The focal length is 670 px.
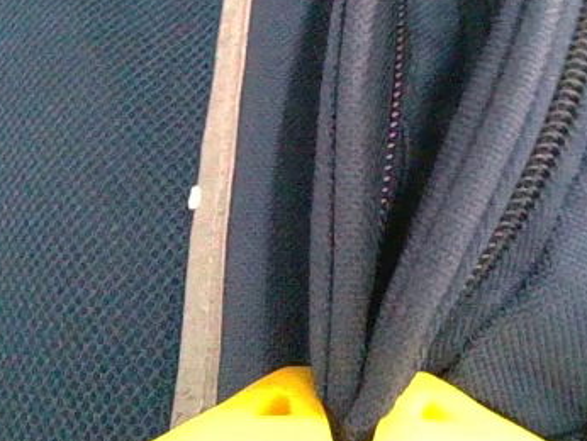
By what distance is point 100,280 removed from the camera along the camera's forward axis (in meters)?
0.124

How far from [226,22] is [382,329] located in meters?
0.074

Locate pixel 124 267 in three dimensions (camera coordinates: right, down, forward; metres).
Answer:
(-0.030, 0.008, 0.123)

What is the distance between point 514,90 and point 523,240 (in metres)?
0.020

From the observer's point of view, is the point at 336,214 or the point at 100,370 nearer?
the point at 336,214

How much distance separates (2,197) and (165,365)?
0.168ft

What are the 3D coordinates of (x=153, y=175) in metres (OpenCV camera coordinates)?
(-0.026, -0.008, 0.126)

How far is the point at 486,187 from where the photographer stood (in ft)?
0.270

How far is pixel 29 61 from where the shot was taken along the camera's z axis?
0.481 feet

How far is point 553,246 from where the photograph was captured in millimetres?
92

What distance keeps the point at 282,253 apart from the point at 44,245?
0.160 ft

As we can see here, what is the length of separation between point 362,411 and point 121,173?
7.1cm

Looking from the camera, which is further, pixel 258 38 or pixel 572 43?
pixel 258 38

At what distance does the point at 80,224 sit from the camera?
0.128 m

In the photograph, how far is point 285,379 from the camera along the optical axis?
0.091 meters

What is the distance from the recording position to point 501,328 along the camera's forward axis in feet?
0.305

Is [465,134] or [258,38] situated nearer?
[465,134]

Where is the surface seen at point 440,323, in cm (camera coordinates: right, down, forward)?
(1.9, 1.3, 8.6)

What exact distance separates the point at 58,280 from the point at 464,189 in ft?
0.260

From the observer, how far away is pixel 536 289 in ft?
0.300

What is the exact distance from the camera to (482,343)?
9.4 centimetres
